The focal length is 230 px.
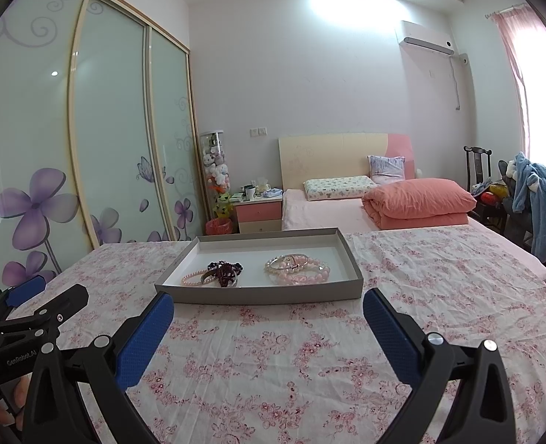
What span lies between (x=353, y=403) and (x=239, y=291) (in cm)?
21.0

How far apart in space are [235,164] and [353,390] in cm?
237.4

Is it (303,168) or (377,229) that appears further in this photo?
(303,168)

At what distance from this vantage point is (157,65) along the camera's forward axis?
1.419 metres

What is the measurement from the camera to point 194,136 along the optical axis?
2.242 metres

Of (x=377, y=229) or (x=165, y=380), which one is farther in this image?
(x=377, y=229)

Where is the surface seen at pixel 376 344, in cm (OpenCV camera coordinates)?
(12.1, 14.1, 21.8)

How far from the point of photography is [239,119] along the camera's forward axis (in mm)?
2210

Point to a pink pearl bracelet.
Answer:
[192,279]

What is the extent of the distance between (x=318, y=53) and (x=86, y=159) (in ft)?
7.592

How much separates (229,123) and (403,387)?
8.093 ft

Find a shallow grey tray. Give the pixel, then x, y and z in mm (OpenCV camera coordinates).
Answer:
[262, 294], at (-14, 100, 307)

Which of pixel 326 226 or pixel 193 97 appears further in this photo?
pixel 193 97

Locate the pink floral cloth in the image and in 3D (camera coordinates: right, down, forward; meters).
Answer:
[306,374], at (0.036, 0.158, 0.196)

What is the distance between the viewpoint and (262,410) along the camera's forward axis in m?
0.160

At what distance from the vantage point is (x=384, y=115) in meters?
2.068

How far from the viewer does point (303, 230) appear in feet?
1.608

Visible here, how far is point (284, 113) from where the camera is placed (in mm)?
2159

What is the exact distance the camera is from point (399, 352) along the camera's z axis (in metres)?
0.066

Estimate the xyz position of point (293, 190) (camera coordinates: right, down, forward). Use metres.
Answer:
(0.207, -0.321, 2.288)
